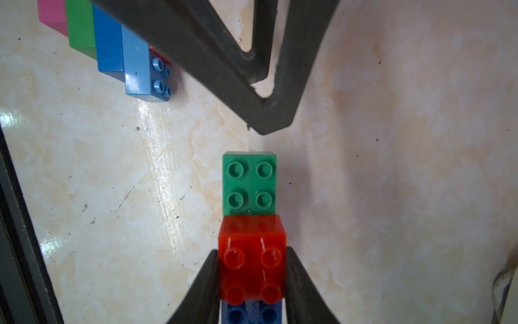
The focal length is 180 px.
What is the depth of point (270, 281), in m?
0.085
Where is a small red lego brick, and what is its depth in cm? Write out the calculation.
Position in the image: (252, 235)
Edge pixels: (219, 260), (285, 259)
Apparent size = √((285 - 219)² + (260 - 259)²) = 66 px
Real size ≈ 3.1 cm
Distance from the camera = focal length · real size / apparent size = 180 · 3.1 / 66 = 8.5 cm
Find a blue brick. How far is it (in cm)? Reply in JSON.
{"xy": [106, 26], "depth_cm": 13.3}
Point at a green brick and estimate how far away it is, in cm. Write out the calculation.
Position in the image: (249, 168)
Edge pixels: (222, 183), (276, 183)
Apparent size = 276 - 222 = 54 px
Real size ≈ 3.1 cm
Distance from the camera = focal length · real size / apparent size = 180 · 3.1 / 54 = 10.3 cm
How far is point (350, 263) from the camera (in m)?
0.203
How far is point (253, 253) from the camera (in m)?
0.085
